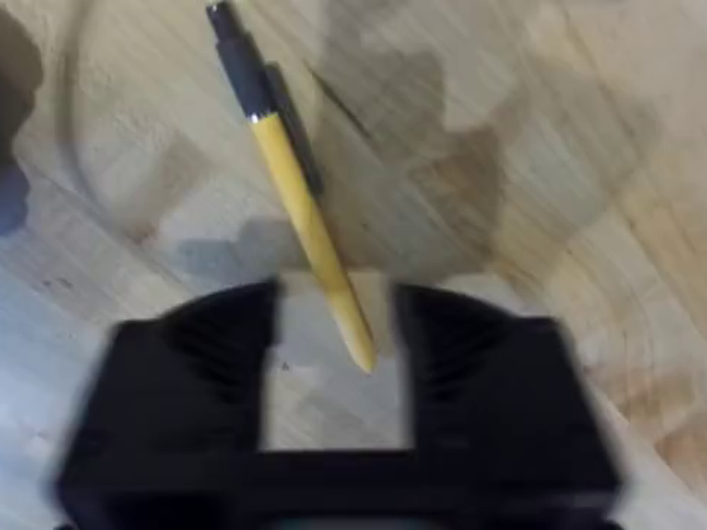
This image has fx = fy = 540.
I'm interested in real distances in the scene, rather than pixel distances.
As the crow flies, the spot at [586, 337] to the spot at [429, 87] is 5.0 inches.
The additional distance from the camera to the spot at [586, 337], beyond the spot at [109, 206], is 1.6 inches.
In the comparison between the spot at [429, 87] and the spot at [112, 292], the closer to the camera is the spot at [429, 87].
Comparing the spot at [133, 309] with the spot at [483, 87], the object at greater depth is the spot at [133, 309].
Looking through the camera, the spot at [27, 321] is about 8.3 inches away.
